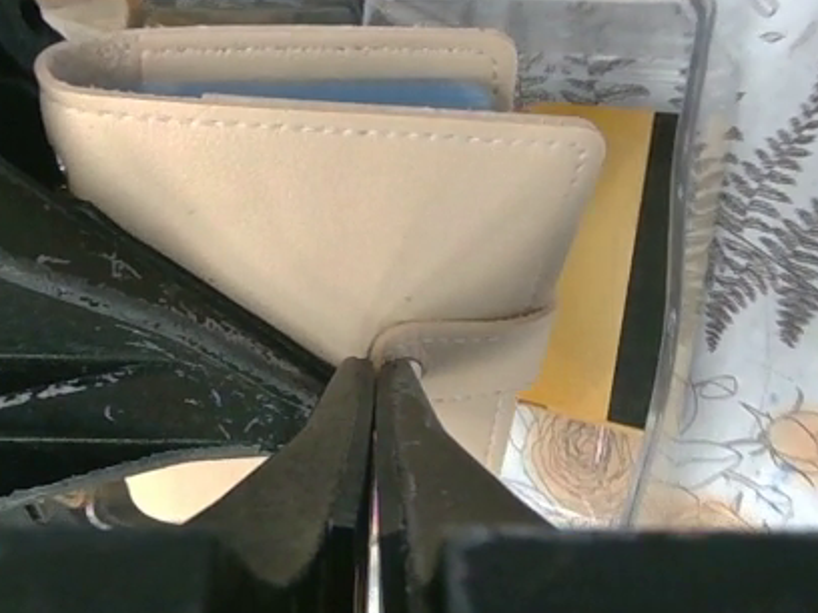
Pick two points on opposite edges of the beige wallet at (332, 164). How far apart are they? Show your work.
True size: about 4.9 cm
Opposite edges: (241, 303), (420, 30)
Apparent size = sqrt((420 - 241)^2 + (303 - 30)^2) = 326 px
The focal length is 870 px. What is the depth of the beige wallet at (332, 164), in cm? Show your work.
Depth = focal length * true size / apparent size = 870 * 4.9 / 326 = 13.1 cm
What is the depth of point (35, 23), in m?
0.137
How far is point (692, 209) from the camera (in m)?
0.229
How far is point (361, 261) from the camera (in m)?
0.127
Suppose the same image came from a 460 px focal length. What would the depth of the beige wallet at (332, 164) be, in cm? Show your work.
Depth = focal length * true size / apparent size = 460 * 4.9 / 326 = 6.9 cm
